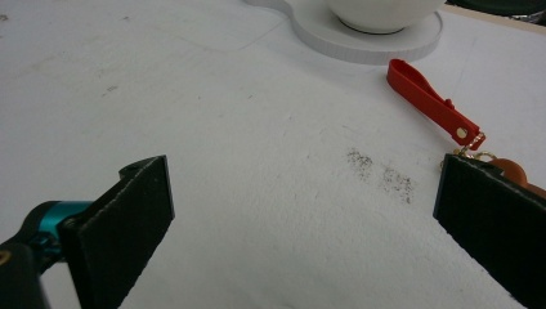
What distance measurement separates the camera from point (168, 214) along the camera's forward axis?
0.289 feet

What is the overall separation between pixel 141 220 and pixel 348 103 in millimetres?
201

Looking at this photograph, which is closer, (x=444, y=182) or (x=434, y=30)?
(x=444, y=182)

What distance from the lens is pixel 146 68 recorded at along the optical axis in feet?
0.888

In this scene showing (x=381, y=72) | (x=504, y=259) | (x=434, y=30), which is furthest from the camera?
(x=434, y=30)

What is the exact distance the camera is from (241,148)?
205 millimetres

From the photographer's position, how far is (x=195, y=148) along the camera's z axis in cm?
20.5

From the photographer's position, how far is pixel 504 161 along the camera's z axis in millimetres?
159

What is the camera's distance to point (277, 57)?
28.4 centimetres

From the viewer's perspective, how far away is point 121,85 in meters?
0.254

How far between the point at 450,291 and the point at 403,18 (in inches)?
8.99

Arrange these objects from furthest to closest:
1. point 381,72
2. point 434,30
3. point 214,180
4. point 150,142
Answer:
1. point 434,30
2. point 381,72
3. point 150,142
4. point 214,180

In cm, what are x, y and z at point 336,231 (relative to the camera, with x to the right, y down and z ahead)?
(3.8, 4.5, 16.4)

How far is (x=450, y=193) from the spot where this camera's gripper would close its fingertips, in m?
0.053

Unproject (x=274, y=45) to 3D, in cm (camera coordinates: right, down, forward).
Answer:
(0.2, -11.6, 29.8)

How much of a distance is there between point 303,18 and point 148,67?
174 millimetres

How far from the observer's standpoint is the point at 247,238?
0.528ft

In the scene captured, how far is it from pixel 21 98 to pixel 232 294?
0.254m

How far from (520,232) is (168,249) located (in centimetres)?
15.3

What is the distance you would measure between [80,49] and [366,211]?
1.065 feet

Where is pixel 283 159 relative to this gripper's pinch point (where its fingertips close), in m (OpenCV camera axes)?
(-0.001, -0.003, 0.087)

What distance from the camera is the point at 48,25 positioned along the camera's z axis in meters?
0.333

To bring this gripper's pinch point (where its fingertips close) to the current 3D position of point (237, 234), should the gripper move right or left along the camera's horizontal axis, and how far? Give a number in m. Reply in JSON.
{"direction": "left", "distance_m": 0.029}

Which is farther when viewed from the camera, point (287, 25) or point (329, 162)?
point (287, 25)

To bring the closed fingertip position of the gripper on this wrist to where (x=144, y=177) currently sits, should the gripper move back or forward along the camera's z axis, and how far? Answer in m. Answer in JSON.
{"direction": "back", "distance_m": 0.035}

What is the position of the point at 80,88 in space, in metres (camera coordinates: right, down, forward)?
(-0.174, -0.060, 0.251)

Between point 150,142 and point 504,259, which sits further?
point 150,142
